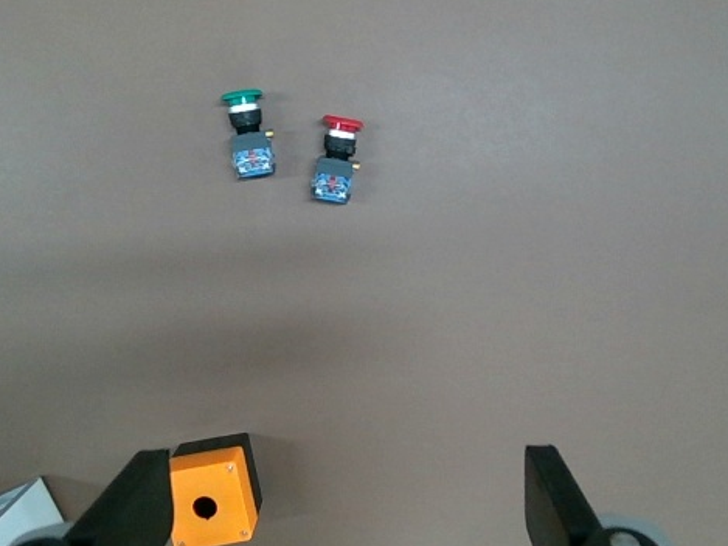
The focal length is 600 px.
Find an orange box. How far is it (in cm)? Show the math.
Location: (214, 476)
Endpoints: (203, 442), (221, 545)
Size in the image = sqrt((221 - 203)^2 + (545 - 442)^2) = 105 px
True size: about 9.6 cm
Distance = focal length * true size / size in the image = 600 * 9.6 / 105 = 54.9 cm
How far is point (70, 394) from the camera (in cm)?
59.2
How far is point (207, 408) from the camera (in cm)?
59.9
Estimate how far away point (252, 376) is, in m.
0.596
